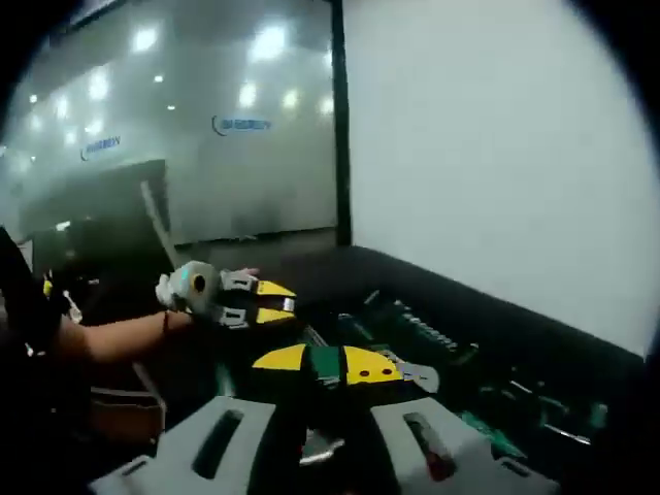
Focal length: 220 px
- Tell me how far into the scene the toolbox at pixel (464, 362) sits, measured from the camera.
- 211 millimetres
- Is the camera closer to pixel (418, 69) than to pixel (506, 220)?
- no
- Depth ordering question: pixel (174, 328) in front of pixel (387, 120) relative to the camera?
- yes
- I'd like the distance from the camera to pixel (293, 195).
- 874 millimetres
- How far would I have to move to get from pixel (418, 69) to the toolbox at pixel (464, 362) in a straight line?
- 763 millimetres
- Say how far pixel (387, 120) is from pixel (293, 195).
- 475 millimetres
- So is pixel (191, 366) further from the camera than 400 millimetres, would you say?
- no
